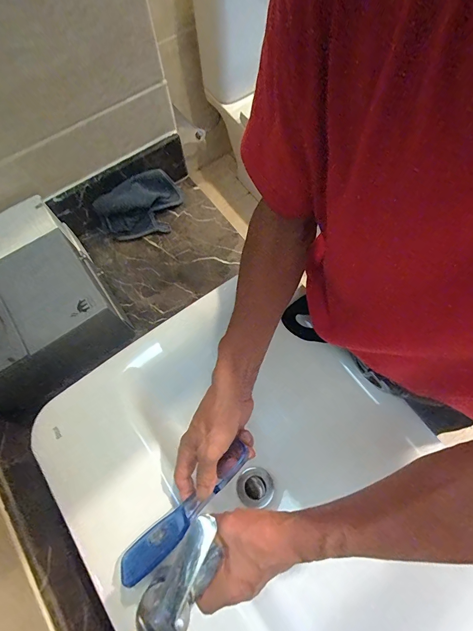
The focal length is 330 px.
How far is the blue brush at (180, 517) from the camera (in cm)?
36.2
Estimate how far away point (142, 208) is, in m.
0.624
